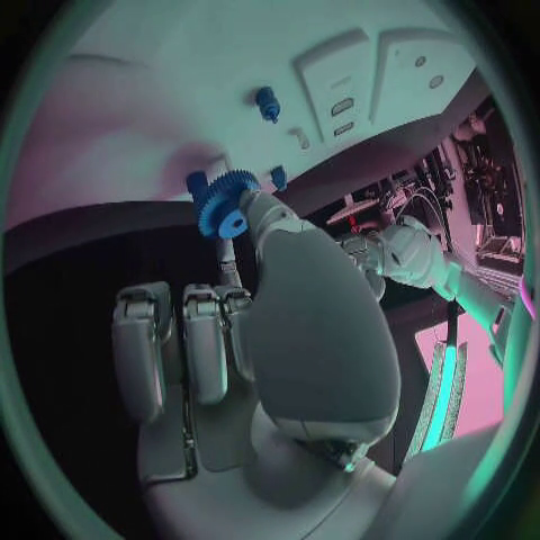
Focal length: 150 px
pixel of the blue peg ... (268, 105)
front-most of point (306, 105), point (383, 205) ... point (306, 105)
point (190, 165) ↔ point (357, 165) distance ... 329 millimeters
